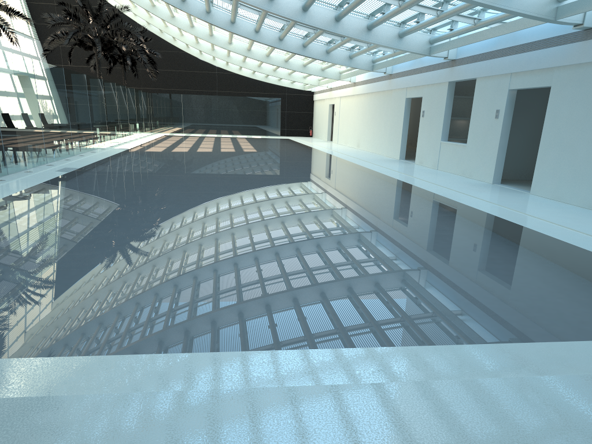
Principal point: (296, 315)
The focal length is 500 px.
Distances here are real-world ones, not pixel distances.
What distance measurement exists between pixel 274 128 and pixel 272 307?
3572 centimetres

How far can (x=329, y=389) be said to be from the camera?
296 cm

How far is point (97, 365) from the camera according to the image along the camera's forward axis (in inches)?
127

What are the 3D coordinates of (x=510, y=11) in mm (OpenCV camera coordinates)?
(3925, -5569, 9236)

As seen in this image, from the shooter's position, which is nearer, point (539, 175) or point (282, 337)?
point (282, 337)

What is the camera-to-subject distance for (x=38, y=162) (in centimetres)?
1353

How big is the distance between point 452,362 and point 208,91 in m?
38.2

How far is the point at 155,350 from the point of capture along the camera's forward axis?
3.46m

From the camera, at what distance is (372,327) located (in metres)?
3.97

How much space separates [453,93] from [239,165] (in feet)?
23.2

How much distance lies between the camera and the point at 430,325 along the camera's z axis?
13.3ft

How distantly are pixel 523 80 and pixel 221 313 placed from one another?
1107cm

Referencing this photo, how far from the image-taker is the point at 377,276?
5260mm

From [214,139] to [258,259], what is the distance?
1132 inches

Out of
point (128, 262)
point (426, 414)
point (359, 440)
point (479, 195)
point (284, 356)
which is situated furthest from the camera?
point (479, 195)

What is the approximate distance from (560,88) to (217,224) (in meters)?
8.01

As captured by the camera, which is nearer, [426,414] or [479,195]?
[426,414]

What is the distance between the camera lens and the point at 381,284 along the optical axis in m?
5.01

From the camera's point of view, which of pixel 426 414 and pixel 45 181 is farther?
pixel 45 181

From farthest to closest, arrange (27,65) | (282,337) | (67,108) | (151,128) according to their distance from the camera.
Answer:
(151,128)
(67,108)
(27,65)
(282,337)

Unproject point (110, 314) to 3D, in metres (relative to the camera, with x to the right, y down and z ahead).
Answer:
(-1.49, -0.01, 4.04)

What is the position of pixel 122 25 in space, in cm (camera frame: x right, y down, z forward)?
(-860, -1435, 2494)

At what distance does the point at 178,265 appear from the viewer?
17.8 ft
